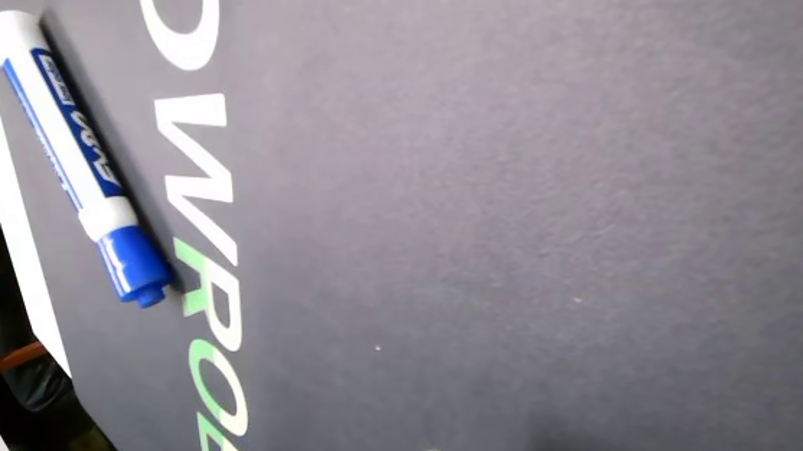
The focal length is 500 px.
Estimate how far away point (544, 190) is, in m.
0.08
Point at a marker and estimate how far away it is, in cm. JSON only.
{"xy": [137, 268], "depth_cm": 17.5}
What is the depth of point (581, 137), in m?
0.07
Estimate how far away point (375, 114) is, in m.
0.10
